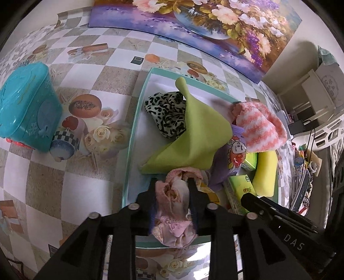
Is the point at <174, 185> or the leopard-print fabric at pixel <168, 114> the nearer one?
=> The point at <174, 185>.
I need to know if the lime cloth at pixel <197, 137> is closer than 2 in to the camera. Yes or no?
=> No.
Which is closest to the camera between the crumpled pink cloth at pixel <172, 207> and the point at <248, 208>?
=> The crumpled pink cloth at pixel <172, 207>.
